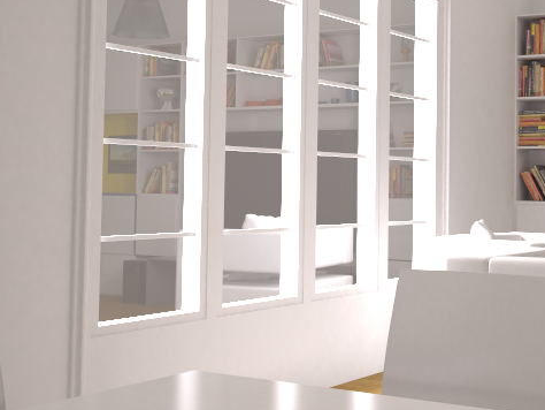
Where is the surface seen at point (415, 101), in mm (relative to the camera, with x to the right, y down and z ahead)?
(937, -673, 6611)

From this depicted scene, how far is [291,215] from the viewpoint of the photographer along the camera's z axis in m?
5.50

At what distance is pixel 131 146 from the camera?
178 inches

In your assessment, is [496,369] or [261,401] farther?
[496,369]

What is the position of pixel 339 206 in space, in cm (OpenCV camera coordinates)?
(39, 1, 589)

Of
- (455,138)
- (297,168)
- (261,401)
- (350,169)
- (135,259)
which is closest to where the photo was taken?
(261,401)

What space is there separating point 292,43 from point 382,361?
2.04m

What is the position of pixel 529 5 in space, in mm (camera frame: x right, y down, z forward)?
(2086, -1620, 8062)

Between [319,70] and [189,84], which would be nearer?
[189,84]

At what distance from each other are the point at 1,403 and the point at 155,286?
258cm

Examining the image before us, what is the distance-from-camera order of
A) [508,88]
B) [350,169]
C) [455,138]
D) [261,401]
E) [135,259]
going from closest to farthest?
[261,401] → [135,259] → [350,169] → [455,138] → [508,88]

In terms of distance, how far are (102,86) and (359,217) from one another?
2217mm

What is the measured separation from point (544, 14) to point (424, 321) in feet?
19.3

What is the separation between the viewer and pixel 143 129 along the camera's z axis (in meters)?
4.57

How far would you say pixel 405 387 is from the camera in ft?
7.71

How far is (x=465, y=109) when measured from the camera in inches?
280

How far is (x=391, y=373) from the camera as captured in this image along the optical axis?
2369 mm

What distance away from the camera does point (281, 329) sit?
536 centimetres

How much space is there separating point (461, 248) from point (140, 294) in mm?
1828

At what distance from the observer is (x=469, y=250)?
17.8 ft

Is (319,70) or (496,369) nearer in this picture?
(496,369)

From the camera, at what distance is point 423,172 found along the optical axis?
22.1 ft

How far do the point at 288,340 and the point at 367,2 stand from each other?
6.87 ft
